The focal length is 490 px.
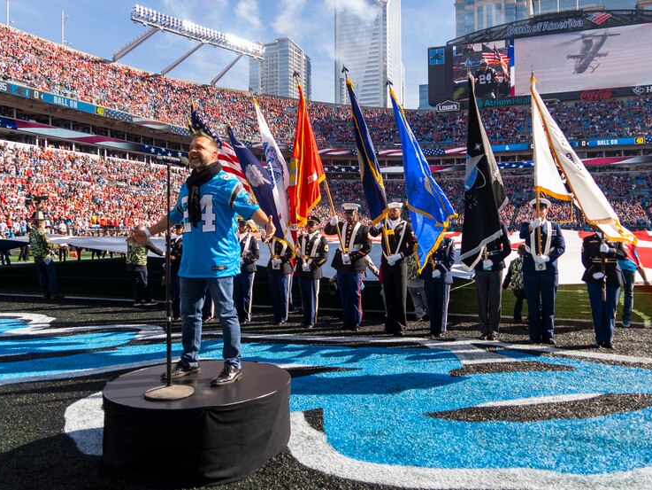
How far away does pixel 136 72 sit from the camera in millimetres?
48282

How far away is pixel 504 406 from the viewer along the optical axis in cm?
411

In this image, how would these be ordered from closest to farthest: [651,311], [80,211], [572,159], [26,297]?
[572,159] → [651,311] → [26,297] → [80,211]

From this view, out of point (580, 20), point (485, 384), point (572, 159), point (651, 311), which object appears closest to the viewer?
point (485, 384)

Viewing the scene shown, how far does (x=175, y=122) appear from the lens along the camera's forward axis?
48.1 meters

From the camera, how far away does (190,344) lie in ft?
12.4

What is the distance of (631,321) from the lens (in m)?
8.18

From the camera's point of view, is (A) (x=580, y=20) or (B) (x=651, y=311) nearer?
(B) (x=651, y=311)

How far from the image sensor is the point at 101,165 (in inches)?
1537

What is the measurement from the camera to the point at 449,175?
54475 mm

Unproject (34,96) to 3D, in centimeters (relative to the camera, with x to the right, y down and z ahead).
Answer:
(-2098, -1071, 3510)

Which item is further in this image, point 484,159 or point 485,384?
point 484,159

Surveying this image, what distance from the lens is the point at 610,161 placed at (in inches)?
1888

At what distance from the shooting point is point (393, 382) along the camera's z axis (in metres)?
4.85

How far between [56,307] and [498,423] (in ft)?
32.7

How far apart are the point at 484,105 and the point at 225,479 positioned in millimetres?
56739

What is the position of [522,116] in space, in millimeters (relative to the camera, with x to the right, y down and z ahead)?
(21720, -14193, 53773)

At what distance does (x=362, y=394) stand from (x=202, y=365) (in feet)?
4.84

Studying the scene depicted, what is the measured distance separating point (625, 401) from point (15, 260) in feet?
87.6

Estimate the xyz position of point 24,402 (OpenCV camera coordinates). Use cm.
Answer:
(-268, 140, 433)

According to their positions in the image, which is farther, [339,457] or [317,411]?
[317,411]

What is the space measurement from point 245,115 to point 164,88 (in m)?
8.75

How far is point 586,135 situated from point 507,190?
10.5 meters
